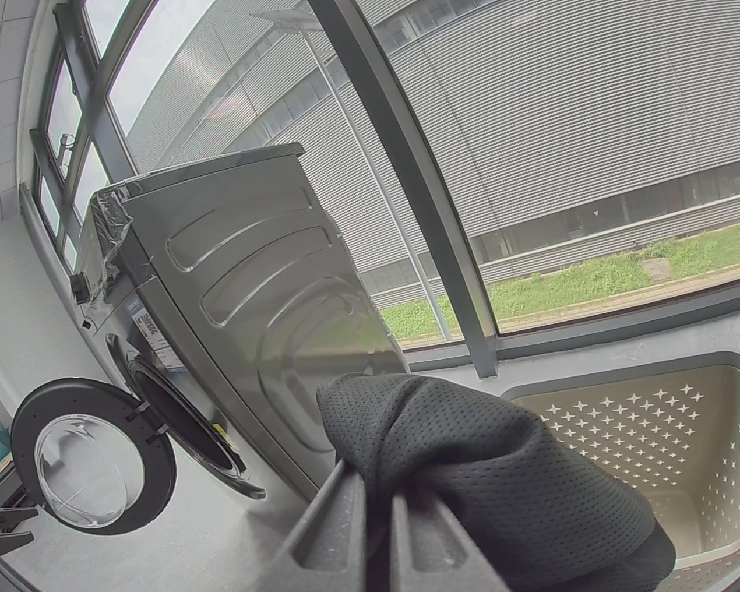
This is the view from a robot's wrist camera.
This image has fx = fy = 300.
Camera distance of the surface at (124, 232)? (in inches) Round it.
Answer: 11 in
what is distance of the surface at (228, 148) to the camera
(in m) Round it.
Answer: 1.09 m
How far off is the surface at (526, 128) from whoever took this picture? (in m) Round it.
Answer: 0.71 m
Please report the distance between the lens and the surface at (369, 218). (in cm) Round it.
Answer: 102 cm
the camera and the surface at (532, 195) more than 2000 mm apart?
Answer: no
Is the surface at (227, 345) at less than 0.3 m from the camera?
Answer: no
